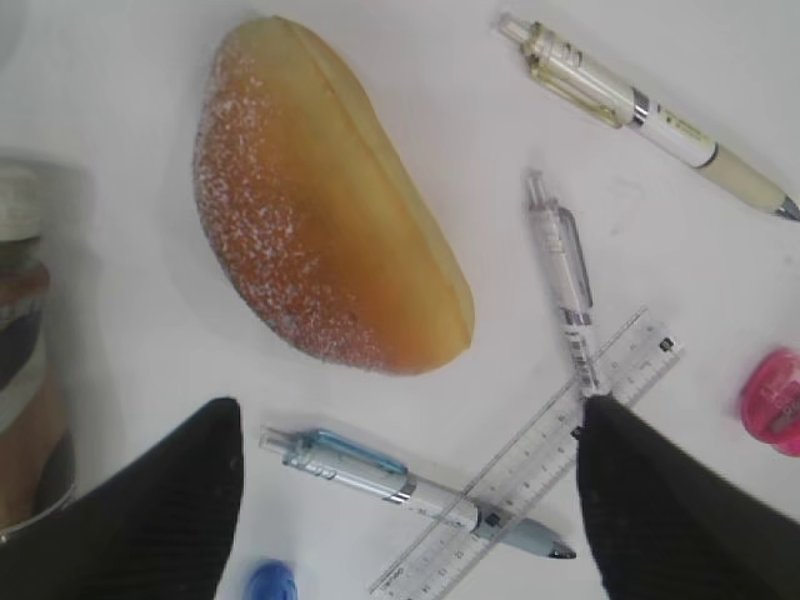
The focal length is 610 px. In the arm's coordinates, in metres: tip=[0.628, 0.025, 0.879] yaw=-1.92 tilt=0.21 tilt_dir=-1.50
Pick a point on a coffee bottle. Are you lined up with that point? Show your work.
Coffee bottle: at (24, 364)
Spot straight below the gripper: (374, 341)
Offset right in the picture ≈ -0.096 m
Offset up in the picture ≈ -0.008 m
Picture right, in the arm's axes = (cos(yaw), sin(yaw)) = (cos(-1.92), sin(-1.92)) = (-0.342, -0.940)
Picture up, in the arm's axes = (-sin(yaw), cos(yaw)) = (0.940, -0.342)
Move = offset right · picture right + offset up · picture up = -0.096 · (-0.342, -0.940) + (-0.008) · (0.940, -0.342) = (0.025, 0.093) m
New position = tip + move = (0.628, 0.025) + (0.025, 0.093) = (0.653, 0.118) m
Distance to move = √(0.025² + 0.093²) = 0.096 m
Lined up (within 0.02 m)? 0.096 ≥ 0.02, so no
